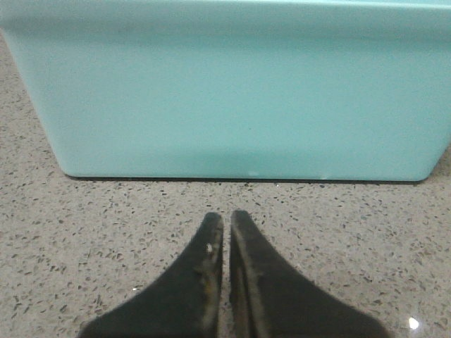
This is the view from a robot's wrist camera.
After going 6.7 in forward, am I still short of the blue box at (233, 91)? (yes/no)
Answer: no
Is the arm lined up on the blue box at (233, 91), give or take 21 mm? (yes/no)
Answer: no
